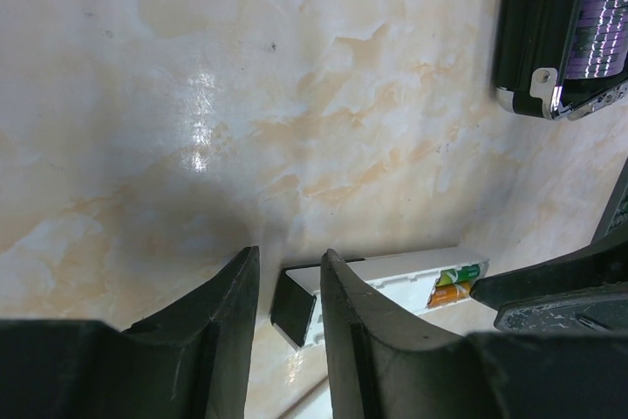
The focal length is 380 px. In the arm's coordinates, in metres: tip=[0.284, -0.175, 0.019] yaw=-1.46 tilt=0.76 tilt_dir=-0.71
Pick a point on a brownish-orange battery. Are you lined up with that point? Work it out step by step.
Brownish-orange battery: at (449, 292)
Where the gripper would land if lowered straight down: (270, 248)
Gap right in the image ≈ 0.108 m
Gap up in the image ≈ -0.052 m
Image right, in the arm's axes = (cos(yaw), sin(yaw)) = (cos(-1.46), sin(-1.46)) = (0.111, -0.994)
Image up, in the arm's axes = (-sin(yaw), cos(yaw)) = (0.994, 0.111)
Move = gap right × image right + gap up × image up = 0.108 × (0.111, -0.994) + (-0.052) × (0.994, 0.111) = (-0.040, -0.113) m
New position = tip + move = (0.284, -0.175) + (-0.040, -0.113) = (0.244, -0.288) m
Length of the move = √((-0.040)² + (-0.113)²) = 0.120 m
Lined up (within 0.02 m)? 0.120 ≥ 0.02, so no
